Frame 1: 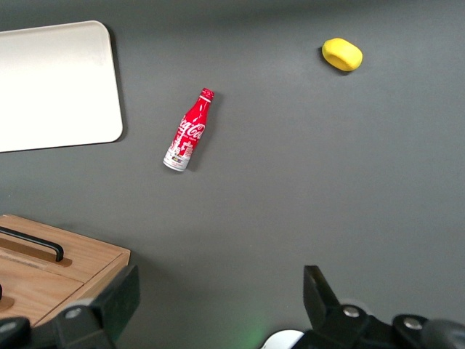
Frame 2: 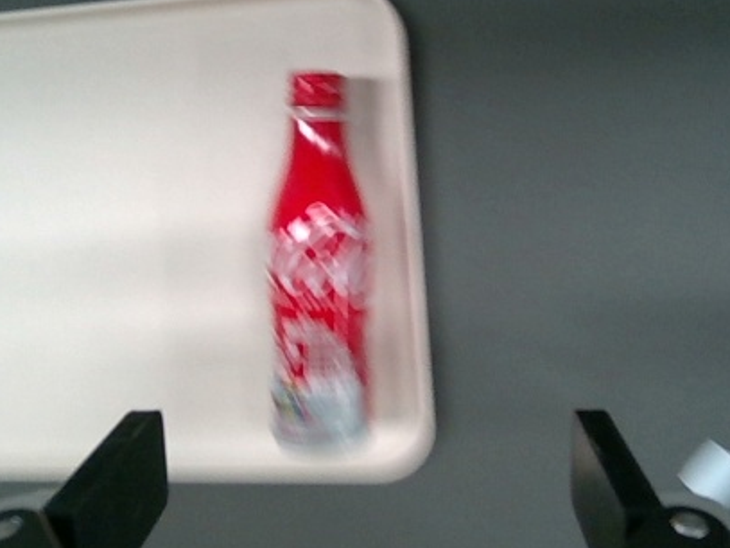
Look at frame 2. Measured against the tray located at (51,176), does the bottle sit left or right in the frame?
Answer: Right
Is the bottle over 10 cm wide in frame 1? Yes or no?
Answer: No
